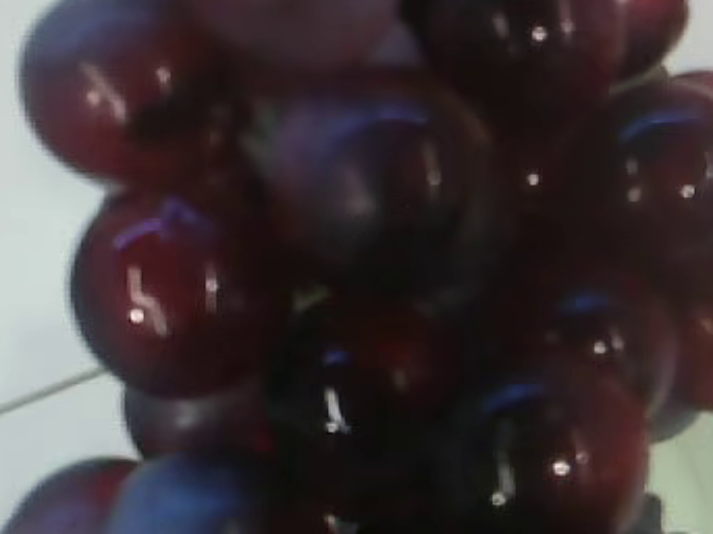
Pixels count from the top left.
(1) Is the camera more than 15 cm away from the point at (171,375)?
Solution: no
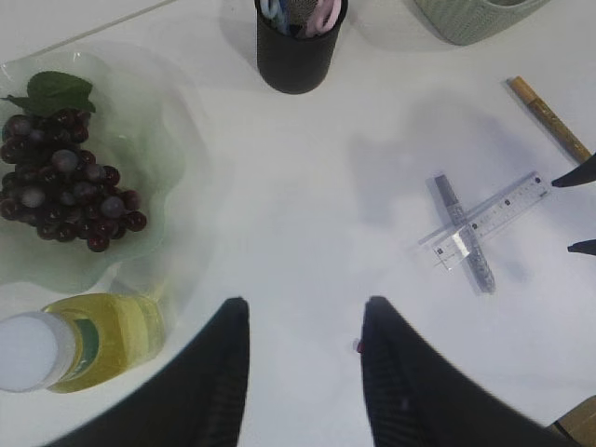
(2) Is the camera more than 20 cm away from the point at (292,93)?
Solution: yes
